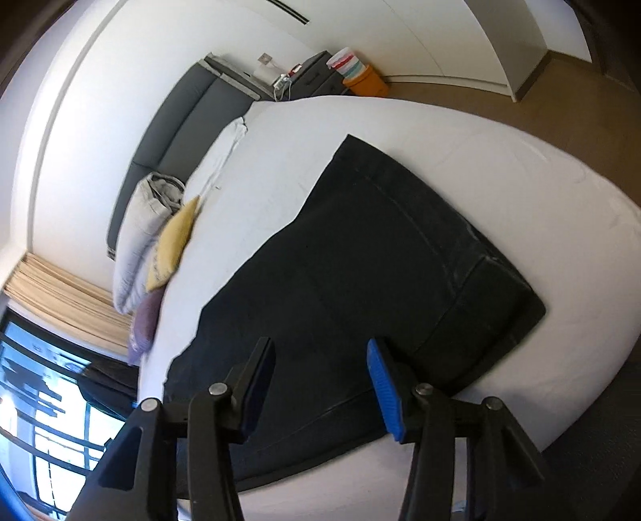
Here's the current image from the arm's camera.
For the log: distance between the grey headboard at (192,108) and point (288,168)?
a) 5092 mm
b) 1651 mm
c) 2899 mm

b) 1651 mm

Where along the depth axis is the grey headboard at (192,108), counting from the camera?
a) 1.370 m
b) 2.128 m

a) 1.370 m

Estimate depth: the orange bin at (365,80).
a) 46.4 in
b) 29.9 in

a) 46.4 in

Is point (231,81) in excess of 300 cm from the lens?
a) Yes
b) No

b) No

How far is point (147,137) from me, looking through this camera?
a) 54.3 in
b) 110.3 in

a) 54.3 in

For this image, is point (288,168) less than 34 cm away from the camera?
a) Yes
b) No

b) No

